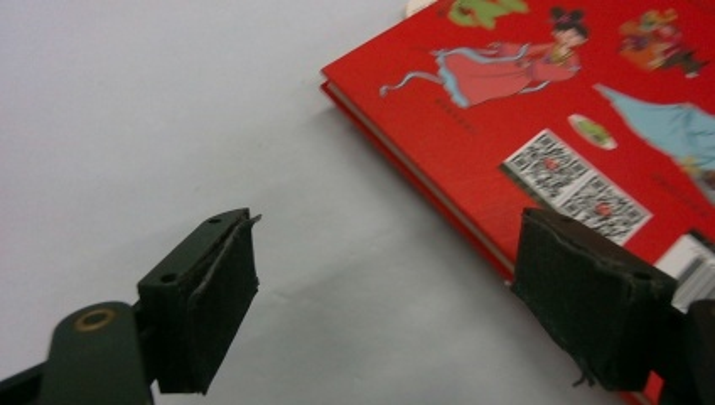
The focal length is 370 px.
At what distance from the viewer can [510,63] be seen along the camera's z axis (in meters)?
0.172

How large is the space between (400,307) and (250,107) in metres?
0.115

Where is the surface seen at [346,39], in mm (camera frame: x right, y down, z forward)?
(-5, -87, 194)

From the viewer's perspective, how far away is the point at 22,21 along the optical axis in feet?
0.613

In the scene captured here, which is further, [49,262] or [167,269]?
[49,262]

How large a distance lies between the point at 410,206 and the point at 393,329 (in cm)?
5.2

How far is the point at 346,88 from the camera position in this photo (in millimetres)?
161

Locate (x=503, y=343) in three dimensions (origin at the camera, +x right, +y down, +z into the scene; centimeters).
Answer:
(5.7, 5.5, 14.0)

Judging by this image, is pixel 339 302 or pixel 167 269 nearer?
pixel 167 269

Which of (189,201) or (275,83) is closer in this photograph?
(189,201)

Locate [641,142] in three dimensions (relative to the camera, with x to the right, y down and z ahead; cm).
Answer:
(12.3, -2.6, 15.6)

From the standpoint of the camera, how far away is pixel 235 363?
0.437 ft

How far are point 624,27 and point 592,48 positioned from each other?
0.97 inches

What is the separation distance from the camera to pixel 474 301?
0.146 metres

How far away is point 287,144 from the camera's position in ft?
0.553

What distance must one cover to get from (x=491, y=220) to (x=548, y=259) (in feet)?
0.172

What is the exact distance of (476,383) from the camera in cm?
13.4

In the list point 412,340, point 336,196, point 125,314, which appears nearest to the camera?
point 125,314

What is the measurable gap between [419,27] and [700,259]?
151 mm

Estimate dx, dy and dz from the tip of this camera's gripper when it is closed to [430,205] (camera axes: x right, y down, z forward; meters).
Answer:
(0.022, -0.005, 0.048)

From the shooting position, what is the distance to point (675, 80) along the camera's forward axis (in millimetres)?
170

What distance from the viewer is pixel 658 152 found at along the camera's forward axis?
0.505 feet

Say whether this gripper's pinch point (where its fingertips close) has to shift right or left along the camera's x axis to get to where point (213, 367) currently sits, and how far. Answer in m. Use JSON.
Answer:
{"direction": "left", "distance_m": 0.040}

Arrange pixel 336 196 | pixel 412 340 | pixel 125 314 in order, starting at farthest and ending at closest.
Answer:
1. pixel 336 196
2. pixel 412 340
3. pixel 125 314

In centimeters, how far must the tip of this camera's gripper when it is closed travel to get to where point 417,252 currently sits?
4.5

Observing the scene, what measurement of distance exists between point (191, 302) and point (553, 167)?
0.144 meters

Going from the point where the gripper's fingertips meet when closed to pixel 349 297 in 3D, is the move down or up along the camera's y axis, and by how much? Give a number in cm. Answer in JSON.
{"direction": "down", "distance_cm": 3.1}
